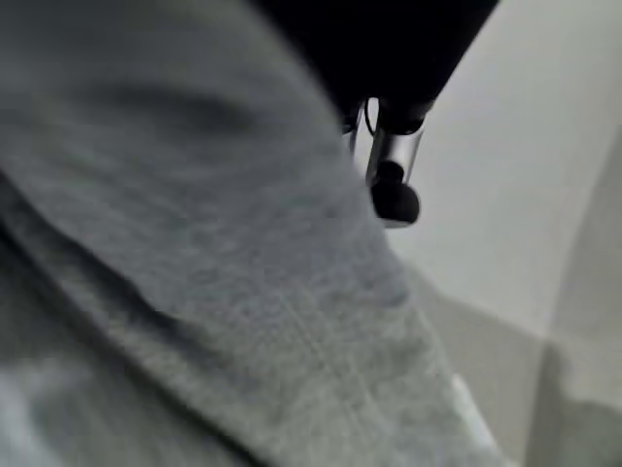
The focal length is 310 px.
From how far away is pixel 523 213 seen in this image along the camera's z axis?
156 millimetres

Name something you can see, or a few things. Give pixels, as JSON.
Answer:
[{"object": "grey cloth", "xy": [193, 243]}]

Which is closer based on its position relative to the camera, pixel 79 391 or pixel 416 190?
pixel 79 391

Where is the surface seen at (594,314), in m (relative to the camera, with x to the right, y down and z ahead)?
(0.148, 0.033, 0.152)

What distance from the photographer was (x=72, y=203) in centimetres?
8.5

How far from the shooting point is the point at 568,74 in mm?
165

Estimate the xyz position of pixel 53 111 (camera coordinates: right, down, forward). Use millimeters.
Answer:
(-54, -31, 69)

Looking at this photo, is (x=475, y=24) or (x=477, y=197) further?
(x=477, y=197)

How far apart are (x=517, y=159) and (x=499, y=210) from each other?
30mm

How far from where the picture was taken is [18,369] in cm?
9.5

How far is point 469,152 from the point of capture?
0.520 ft

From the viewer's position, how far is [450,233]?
0.153m

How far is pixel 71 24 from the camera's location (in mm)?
57

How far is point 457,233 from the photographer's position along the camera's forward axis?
154mm

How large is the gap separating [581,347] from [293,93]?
181 millimetres

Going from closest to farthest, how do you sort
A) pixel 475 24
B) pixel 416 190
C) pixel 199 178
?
pixel 475 24 → pixel 199 178 → pixel 416 190

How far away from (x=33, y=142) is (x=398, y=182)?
10.5cm
